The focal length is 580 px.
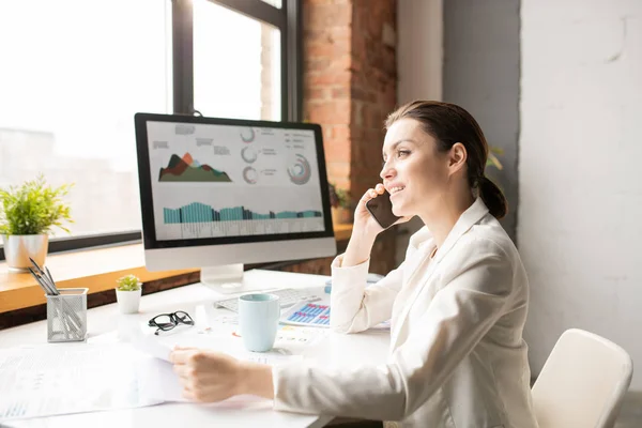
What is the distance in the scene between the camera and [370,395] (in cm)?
88

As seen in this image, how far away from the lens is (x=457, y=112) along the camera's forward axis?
1.18m

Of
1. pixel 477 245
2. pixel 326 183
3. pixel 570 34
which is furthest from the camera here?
pixel 570 34

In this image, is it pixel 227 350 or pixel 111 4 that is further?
pixel 111 4

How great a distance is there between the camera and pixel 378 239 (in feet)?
10.1

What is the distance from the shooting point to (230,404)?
95 cm

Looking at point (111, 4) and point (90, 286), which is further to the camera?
point (111, 4)

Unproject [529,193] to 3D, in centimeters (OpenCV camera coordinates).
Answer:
(104, -10, 290)

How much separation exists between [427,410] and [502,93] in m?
2.29

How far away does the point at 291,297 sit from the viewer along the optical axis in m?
1.68

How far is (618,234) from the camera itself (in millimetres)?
2674

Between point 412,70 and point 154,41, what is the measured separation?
4.92ft

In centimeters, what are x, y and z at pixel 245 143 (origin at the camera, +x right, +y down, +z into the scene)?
(-23, -21, 176)

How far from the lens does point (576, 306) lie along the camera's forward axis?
282 centimetres

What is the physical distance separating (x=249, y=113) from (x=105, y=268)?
1341 mm

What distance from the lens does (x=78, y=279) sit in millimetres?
1557

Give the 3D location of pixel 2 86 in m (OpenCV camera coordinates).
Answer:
(-1.02, -0.41, 1.85)

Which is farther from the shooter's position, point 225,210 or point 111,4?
point 111,4

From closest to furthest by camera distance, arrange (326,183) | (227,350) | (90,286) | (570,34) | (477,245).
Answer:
(477,245) < (227,350) < (90,286) < (326,183) < (570,34)

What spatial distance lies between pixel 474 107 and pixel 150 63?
166 centimetres

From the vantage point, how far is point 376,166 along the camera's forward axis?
128 inches

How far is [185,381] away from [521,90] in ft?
8.07

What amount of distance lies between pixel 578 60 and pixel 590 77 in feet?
0.33
